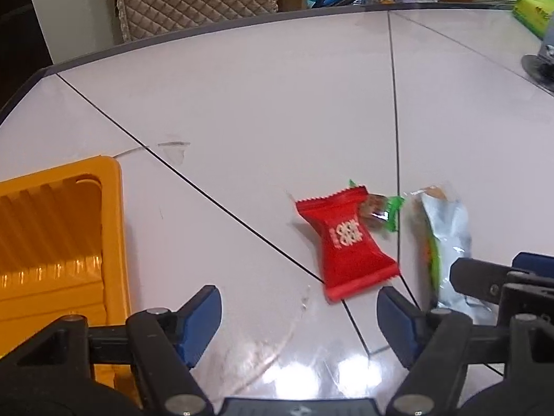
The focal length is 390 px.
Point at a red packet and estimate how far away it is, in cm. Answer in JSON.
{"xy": [347, 246], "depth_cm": 24.2}
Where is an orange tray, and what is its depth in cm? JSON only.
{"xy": [12, 254], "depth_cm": 22.0}
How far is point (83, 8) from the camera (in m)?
1.02
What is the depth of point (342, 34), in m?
0.44
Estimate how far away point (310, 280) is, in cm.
25.4
